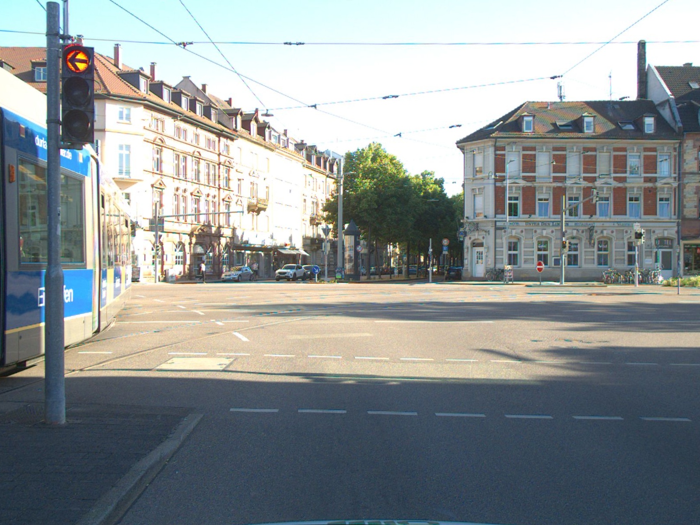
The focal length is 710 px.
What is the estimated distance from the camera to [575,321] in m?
17.4

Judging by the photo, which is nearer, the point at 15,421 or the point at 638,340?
the point at 15,421

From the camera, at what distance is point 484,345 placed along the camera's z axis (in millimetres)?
12549

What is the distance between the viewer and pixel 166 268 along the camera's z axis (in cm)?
6270

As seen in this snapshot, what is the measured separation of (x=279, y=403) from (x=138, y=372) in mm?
2357

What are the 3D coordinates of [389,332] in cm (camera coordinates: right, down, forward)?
(80, 135, 1427)

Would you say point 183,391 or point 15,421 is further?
point 183,391

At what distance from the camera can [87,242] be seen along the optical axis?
10.1m

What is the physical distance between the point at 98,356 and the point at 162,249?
177ft

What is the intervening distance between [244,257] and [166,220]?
1730 cm

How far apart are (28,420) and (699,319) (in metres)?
16.8

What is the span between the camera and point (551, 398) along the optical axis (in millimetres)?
7937

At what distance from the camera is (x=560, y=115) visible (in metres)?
61.0

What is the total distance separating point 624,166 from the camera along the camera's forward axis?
2293 inches

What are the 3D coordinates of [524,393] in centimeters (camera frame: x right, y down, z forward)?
(201, 145, 817)

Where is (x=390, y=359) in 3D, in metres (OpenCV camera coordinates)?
(0.60, 1.39, 10.61)

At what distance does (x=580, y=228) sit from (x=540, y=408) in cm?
5354

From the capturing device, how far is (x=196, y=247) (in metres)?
68.0

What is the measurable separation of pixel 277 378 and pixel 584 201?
53713mm

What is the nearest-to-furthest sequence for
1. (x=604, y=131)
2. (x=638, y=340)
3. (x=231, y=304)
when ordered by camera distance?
(x=638, y=340), (x=231, y=304), (x=604, y=131)

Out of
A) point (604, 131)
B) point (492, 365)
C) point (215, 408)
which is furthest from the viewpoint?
point (604, 131)

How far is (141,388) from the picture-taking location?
779 centimetres

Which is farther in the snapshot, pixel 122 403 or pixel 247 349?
pixel 247 349
